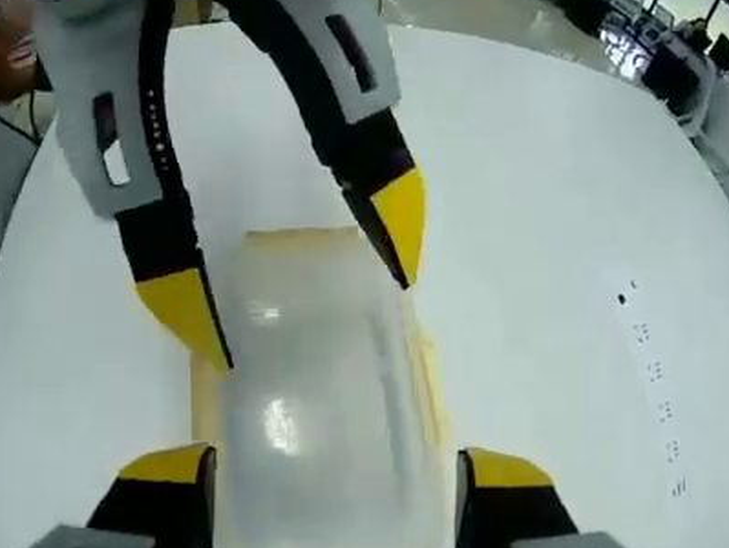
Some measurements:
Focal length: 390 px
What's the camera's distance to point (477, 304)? 290 millimetres
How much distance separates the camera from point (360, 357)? 252 millimetres
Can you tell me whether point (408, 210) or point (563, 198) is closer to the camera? Point (408, 210)
